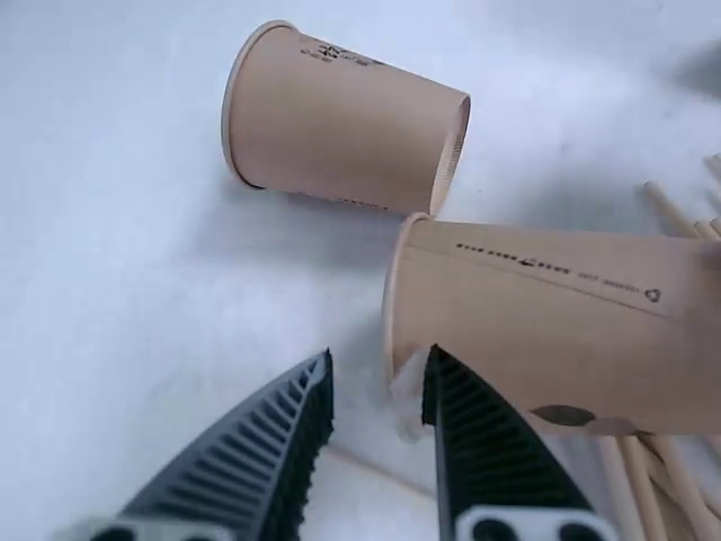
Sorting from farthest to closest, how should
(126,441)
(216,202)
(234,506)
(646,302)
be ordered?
1. (216,202)
2. (126,441)
3. (646,302)
4. (234,506)

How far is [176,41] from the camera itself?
0.31 m

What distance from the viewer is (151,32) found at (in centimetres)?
31.5

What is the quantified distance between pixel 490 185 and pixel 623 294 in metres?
0.10

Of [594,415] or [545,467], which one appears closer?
[545,467]

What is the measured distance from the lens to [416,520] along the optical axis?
0.17 meters

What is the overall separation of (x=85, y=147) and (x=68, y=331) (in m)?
0.11

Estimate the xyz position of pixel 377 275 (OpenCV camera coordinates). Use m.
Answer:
(0.007, 0.003, 0.211)

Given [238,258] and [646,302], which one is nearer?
[646,302]

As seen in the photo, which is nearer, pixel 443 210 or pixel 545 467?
pixel 545 467

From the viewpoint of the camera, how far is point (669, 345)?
121 millimetres

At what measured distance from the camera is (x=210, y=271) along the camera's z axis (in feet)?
0.75

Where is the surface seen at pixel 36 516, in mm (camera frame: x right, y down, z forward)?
(-124, 95, 194)

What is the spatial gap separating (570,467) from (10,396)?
0.742 feet

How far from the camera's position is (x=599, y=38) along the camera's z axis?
0.809 feet

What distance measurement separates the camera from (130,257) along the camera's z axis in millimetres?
240

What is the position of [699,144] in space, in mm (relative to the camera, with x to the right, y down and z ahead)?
(140, -51, 211)

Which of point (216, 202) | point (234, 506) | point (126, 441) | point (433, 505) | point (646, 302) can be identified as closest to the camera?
point (234, 506)

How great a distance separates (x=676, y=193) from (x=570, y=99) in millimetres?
64

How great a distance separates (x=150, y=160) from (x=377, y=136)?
5.59 inches

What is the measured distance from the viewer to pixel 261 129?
0.19 m

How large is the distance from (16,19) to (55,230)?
200 mm

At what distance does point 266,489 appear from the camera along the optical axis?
0.09 m
